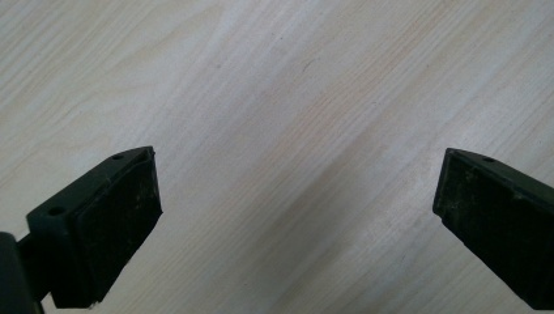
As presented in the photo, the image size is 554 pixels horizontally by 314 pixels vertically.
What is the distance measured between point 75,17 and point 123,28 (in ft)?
0.098

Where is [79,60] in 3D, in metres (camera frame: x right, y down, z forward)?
(-0.112, -0.055, 0.159)

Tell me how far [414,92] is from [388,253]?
8.4cm

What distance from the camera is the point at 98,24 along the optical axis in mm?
160

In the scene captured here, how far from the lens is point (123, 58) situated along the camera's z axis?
158 mm

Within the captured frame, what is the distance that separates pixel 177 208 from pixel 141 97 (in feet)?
0.210

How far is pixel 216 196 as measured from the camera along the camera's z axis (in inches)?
5.92

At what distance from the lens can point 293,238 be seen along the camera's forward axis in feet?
0.482

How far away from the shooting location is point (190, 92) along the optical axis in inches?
6.08

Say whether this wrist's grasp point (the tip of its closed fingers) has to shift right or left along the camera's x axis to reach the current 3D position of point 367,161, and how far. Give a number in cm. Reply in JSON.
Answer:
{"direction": "right", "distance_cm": 3.7}

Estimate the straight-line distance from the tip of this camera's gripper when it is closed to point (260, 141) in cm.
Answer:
4.5

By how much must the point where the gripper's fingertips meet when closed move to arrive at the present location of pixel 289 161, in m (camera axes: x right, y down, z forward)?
(-0.003, 0.000, 0.038)

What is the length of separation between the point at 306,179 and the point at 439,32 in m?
0.106

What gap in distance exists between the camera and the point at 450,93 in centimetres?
14.7

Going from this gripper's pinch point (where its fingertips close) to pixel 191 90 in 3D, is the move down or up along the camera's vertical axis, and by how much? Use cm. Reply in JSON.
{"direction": "up", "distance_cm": 3.8}

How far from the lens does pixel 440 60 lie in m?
0.148

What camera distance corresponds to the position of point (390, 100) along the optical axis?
0.148 m

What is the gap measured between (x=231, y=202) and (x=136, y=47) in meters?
0.101

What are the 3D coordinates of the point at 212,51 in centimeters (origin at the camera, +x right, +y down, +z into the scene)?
(-3.6, -5.8, 15.5)

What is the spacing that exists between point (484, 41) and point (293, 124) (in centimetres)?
10.9

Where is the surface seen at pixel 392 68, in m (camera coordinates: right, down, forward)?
(0.061, -0.047, 0.149)

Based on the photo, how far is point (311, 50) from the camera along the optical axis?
0.500 feet
